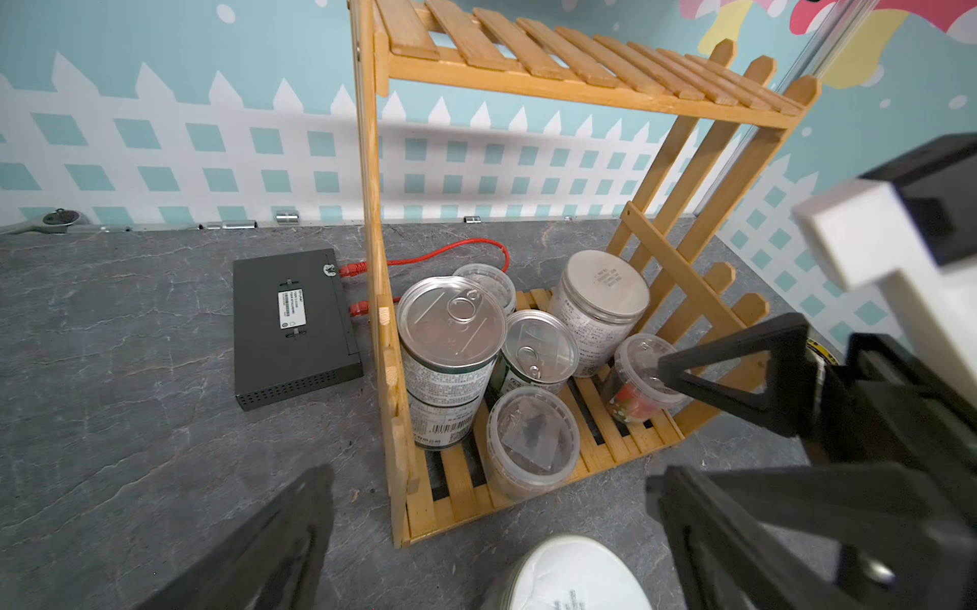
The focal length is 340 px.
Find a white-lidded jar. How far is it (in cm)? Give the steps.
Pixel: (602, 297)
Opposite edges: (556, 287), (625, 337)
Span in pixels = √((625 - 556)² + (337 - 287)²) = 85 px
Physical span ≈ 7.6 cm
Distance = focal length × physical span / span in pixels = 340 × 7.6 / 85 = 30.4 cm
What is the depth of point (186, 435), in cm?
27.3
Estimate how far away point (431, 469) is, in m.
0.29
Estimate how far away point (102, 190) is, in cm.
38.7
